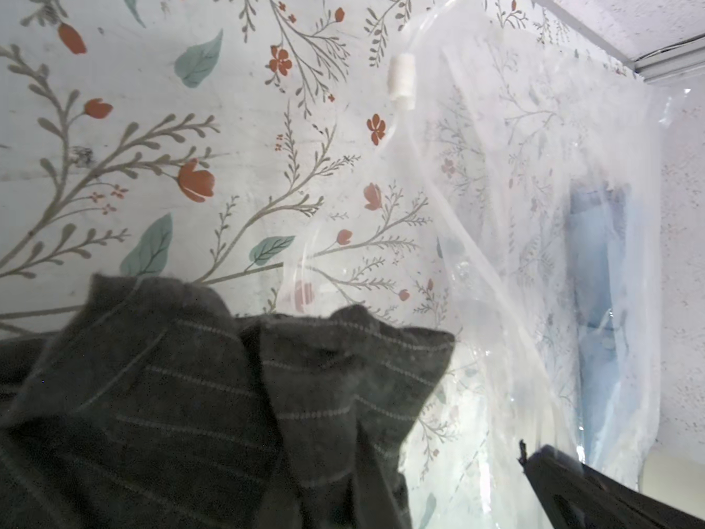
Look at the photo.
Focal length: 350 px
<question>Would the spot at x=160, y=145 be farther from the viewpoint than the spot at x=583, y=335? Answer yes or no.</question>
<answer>No.</answer>
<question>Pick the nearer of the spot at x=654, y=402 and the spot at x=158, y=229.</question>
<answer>The spot at x=158, y=229.</answer>
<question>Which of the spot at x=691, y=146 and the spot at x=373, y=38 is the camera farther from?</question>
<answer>The spot at x=691, y=146.</answer>
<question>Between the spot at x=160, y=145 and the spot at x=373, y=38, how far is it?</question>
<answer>Around 133 millimeters.</answer>
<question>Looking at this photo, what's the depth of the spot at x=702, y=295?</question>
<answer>Around 610 millimeters.</answer>
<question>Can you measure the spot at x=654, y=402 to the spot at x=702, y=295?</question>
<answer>Around 183 millimeters.</answer>
